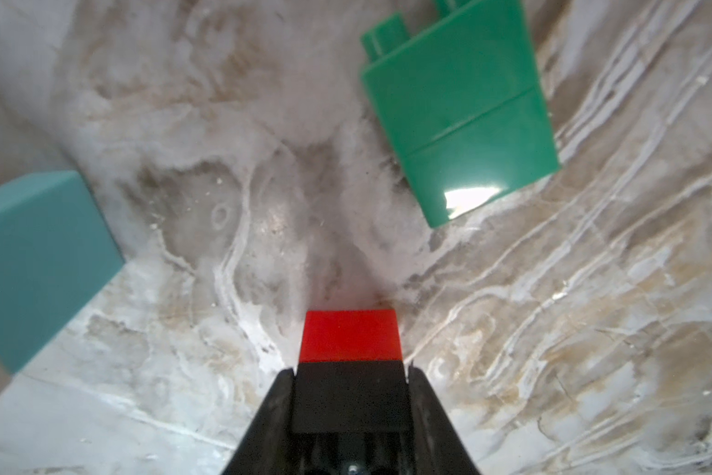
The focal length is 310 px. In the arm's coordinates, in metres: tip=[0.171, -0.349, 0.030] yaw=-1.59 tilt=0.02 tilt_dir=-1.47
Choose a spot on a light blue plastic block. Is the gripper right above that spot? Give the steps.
Light blue plastic block: pixel (18, 255)
Where the gripper would land: (352, 385)
Offset right in the picture ≈ -0.078 m
Offset up in the picture ≈ 0.047 m
Picture right, in the arm's axes = (cos(yaw), sin(yaw)) = (cos(-1.59), sin(-1.59)) = (-0.019, -1.000)
Picture up, in the arm's axes = (-sin(yaw), cos(yaw)) = (1.000, -0.019)
Move = offset right × picture right + offset up × picture up = -0.078 × (-0.019, -1.000) + 0.047 × (1.000, -0.019) = (0.048, 0.077) m
Goal = tip + move = (0.171, -0.349) + (0.048, 0.077) = (0.219, -0.272) m
Length of the move = √(0.048² + 0.077²) = 0.091 m
Lined up (within 0.02 m)? 0.091 ≥ 0.02, so no
